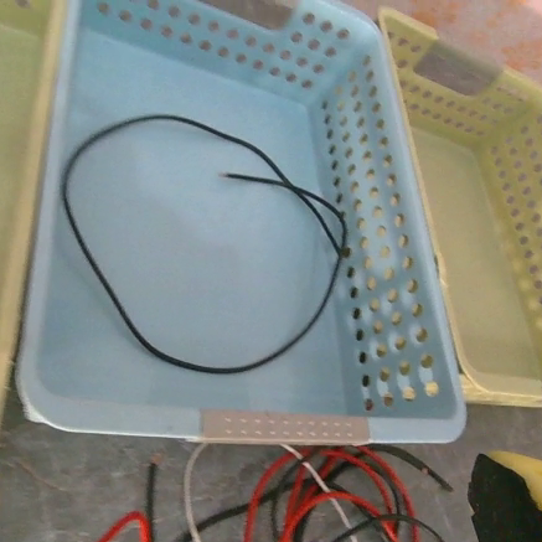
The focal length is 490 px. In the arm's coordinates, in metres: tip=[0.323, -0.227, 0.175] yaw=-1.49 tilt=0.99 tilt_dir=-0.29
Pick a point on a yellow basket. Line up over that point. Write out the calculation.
Yellow basket: pixel (530, 266)
Spot straight below the gripper: (66, 508)
Error right in the image ≈ 0.372 m
Error up in the image ≈ 0.202 m
Image right, in the arm's axes = (cos(yaw), sin(yaw)) = (cos(-1.49), sin(-1.49)) = (0.081, -0.997)
Image up, in the arm's axes = (-sin(yaw), cos(yaw)) = (0.997, 0.081)
Move = error right × image right + error up × image up = 0.372 × (0.081, -0.997) + 0.202 × (0.997, 0.081) = (0.232, -0.355) m
New position = tip + move = (0.323, -0.227) + (0.232, -0.355) = (0.555, -0.582) m
Distance to move = √(0.232² + (-0.355)²) = 0.424 m
Lined up already (within 0.02 m)? 0.424 ≥ 0.02, so no
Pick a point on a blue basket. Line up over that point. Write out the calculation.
Blue basket: pixel (216, 261)
Spot straight below the gripper: (66, 508)
Error right in the image ≈ 0.074 m
Error up in the image ≈ 0.146 m
Image right, in the arm's axes = (cos(yaw), sin(yaw)) = (cos(-1.49), sin(-1.49)) = (0.081, -0.997)
Image up, in the arm's axes = (-sin(yaw), cos(yaw)) = (0.997, 0.081)
Move = error right × image right + error up × image up = 0.074 × (0.081, -0.997) + 0.146 × (0.997, 0.081) = (0.152, -0.062) m
New position = tip + move = (0.323, -0.227) + (0.152, -0.062) = (0.475, -0.289) m
Distance to move = √(0.152² + (-0.062)²) = 0.164 m
Lined up already (within 0.02 m)? 0.164 ≥ 0.02, so no
